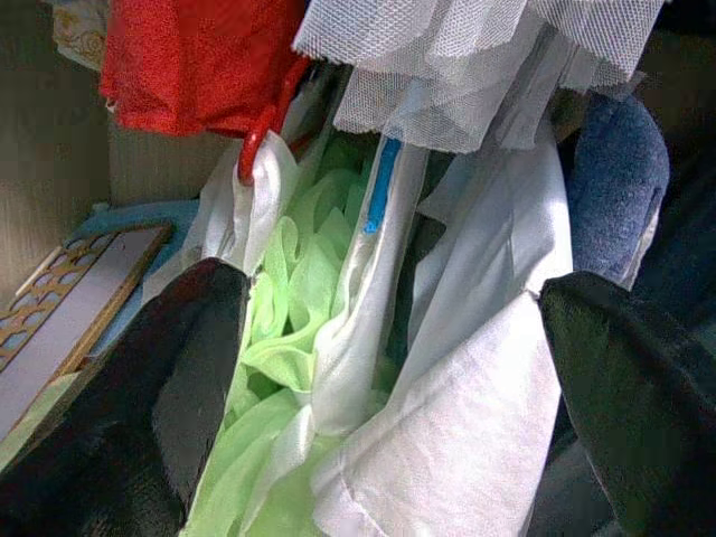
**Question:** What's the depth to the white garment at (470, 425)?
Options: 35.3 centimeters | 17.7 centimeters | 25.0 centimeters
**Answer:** 17.7 centimeters

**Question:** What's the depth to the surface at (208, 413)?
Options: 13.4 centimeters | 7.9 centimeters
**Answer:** 7.9 centimeters

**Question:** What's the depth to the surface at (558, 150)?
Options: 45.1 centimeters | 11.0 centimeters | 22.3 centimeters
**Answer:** 22.3 centimeters

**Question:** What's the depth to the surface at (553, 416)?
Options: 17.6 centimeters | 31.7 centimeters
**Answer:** 17.6 centimeters

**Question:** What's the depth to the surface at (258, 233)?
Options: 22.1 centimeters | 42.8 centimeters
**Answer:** 22.1 centimeters

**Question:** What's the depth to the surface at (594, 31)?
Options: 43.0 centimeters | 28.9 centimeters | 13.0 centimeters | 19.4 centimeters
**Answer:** 13.0 centimeters

